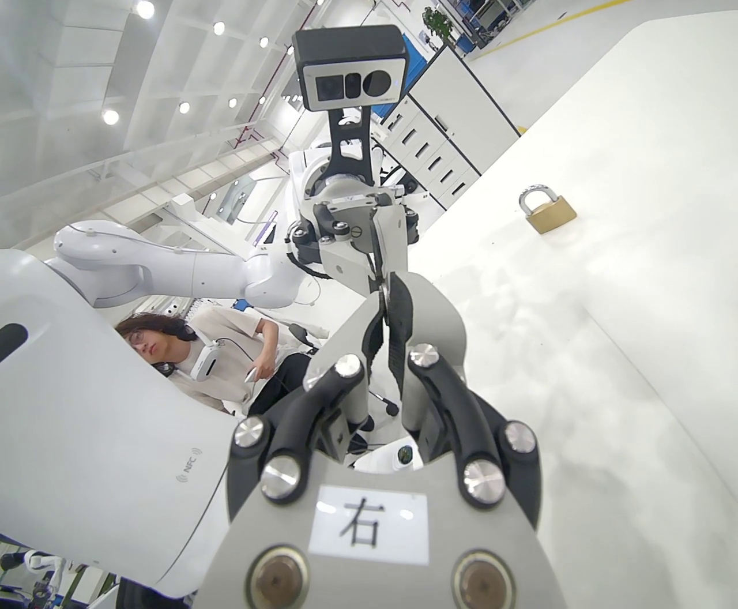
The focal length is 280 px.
Please compare the padlock near column 547, row 211 and the spot at pixel column 263, row 402 and say which is nearer to the camera. Tell me briefly.
The nearer one is the padlock near column 547, row 211.

What is the Euclidean distance between the padlock near column 547, row 211 and the table near column 635, row 144? Tell me briefly.
approx 11.6 cm

From where this photo was taken, how far away is the table near column 635, row 144? Tell me briefly.
It's about 28.7 cm away.

